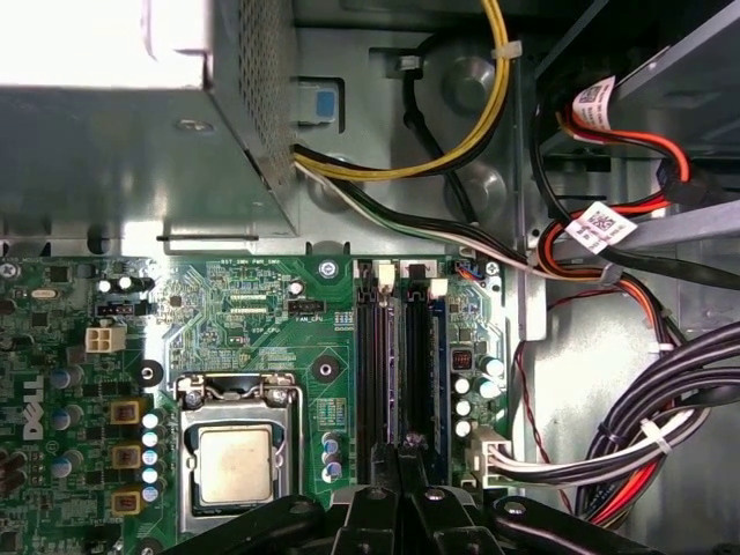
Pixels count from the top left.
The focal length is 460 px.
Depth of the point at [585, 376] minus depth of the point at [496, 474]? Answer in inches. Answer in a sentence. It's 1.8 in farther away.
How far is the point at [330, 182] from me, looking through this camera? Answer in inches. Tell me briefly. Approximately 7.5 in.
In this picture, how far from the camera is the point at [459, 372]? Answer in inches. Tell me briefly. Depth: 7.8 in.
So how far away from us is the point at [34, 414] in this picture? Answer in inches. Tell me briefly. 7.4 in or so.
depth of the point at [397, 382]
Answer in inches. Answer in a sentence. The camera is 7.6 in from the point at [397, 382].
